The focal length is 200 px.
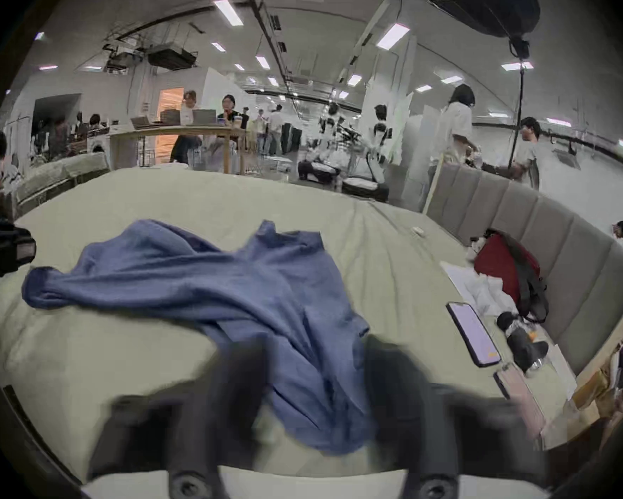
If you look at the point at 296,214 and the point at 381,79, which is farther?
the point at 381,79

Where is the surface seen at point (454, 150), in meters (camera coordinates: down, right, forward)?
(-0.810, 1.163, 1.240)

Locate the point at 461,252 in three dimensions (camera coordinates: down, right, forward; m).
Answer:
(0.012, 0.588, 0.643)

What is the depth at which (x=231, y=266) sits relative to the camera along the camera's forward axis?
0.305 metres

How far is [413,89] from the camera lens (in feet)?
17.305

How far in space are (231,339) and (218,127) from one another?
6.014 feet

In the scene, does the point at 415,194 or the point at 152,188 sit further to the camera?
the point at 415,194

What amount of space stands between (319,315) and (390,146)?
3.488m

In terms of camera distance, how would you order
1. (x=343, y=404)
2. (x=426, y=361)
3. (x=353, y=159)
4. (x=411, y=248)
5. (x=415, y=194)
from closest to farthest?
(x=343, y=404), (x=426, y=361), (x=411, y=248), (x=415, y=194), (x=353, y=159)

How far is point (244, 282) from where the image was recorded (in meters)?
0.278

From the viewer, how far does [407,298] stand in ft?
1.152

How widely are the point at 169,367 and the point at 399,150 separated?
12.479 feet

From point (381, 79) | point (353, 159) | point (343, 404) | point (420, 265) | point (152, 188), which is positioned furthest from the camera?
point (381, 79)

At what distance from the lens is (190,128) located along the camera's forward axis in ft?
4.566

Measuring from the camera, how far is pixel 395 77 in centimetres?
391.1

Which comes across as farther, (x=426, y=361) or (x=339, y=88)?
(x=339, y=88)

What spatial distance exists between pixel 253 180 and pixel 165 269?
2.483ft

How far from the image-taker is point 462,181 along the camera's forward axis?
2.478 feet

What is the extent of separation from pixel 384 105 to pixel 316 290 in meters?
3.093

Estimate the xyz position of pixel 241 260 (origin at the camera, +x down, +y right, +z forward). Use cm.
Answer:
(1.9, -11.6, 32.1)

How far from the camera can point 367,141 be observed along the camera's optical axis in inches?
95.40

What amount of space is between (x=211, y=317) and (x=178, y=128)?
1.996 meters

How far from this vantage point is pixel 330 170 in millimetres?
3492
